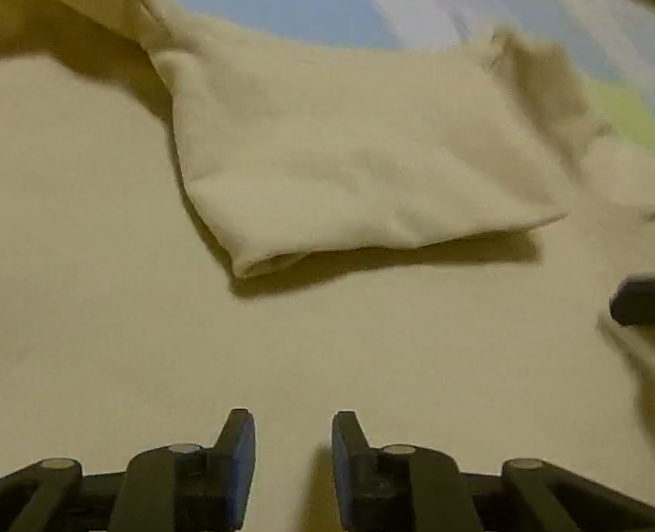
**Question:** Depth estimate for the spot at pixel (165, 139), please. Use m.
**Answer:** 0.197 meters

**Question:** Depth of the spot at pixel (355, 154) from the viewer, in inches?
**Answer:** 8.5 inches

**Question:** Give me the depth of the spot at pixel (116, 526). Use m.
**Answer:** 0.072 meters

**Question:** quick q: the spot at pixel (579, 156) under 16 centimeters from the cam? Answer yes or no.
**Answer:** no

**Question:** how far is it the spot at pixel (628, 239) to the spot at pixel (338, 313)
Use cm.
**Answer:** 18.4 centimeters

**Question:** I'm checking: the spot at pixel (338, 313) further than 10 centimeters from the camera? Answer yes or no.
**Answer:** yes

